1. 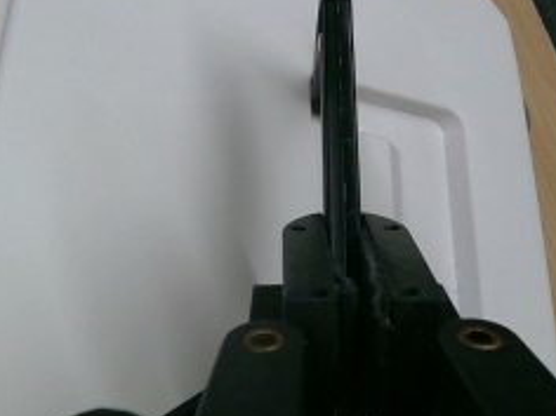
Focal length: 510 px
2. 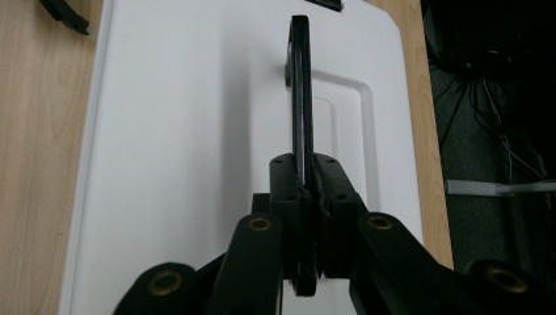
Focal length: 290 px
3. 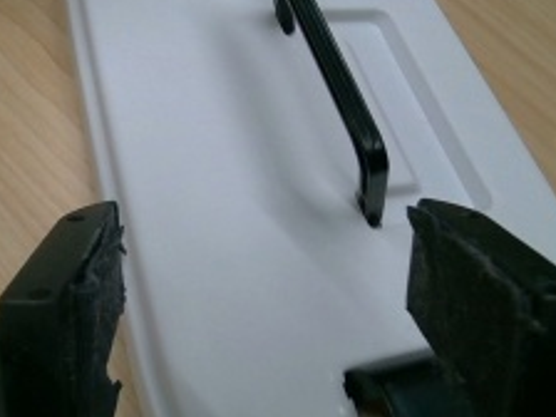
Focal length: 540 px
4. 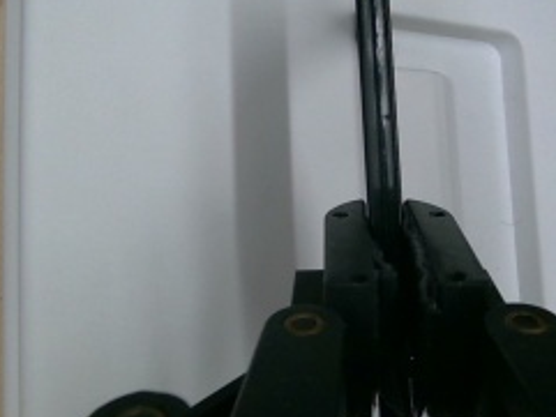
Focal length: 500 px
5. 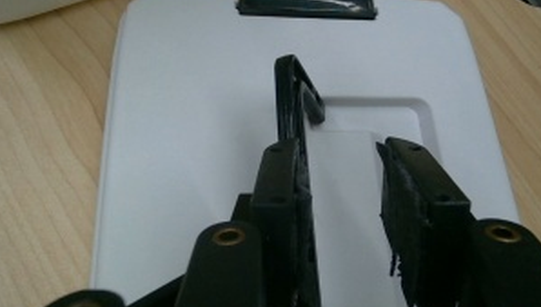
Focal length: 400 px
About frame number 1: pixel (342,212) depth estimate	4.3 inches
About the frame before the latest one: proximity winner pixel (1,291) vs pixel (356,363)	Pixel (356,363)
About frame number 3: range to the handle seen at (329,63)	7.3 inches
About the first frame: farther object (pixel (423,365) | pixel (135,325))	Pixel (135,325)
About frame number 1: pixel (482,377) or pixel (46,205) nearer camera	Pixel (482,377)
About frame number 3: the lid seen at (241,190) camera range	7.4 inches
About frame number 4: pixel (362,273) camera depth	3.2 inches
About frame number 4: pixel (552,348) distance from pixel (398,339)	1.1 inches
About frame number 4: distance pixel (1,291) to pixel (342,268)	8.4 inches
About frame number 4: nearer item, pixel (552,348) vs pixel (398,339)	Pixel (552,348)
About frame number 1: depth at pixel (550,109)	16.1 inches
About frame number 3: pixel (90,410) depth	3.0 inches
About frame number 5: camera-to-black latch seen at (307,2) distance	7.6 inches
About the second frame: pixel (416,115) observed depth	16.9 inches
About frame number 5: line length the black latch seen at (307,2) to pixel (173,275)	5.4 inches
